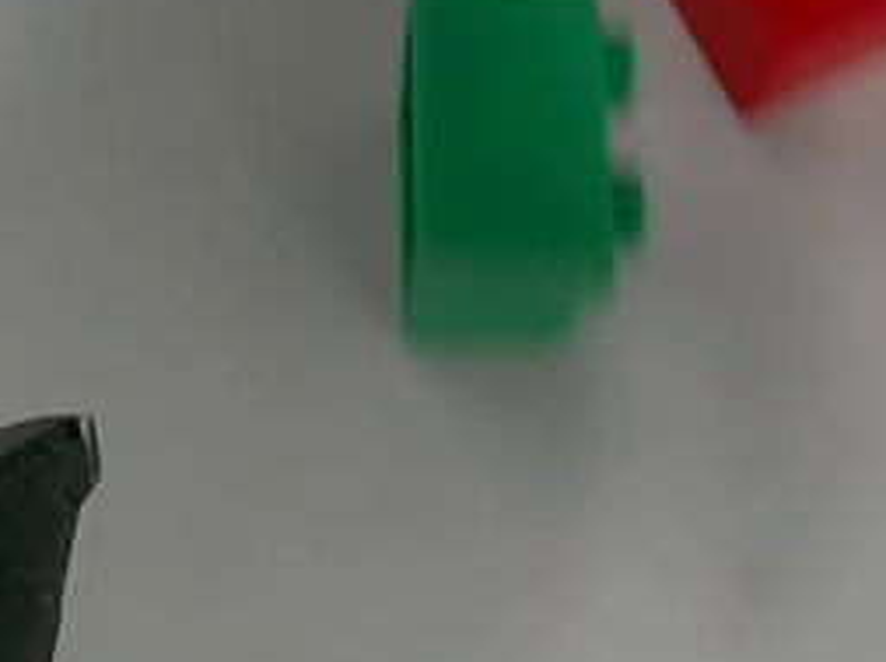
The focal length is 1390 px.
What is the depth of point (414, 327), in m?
0.169
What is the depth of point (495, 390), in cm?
17.4
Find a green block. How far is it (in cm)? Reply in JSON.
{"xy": [523, 211], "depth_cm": 14.3}
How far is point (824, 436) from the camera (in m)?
0.175
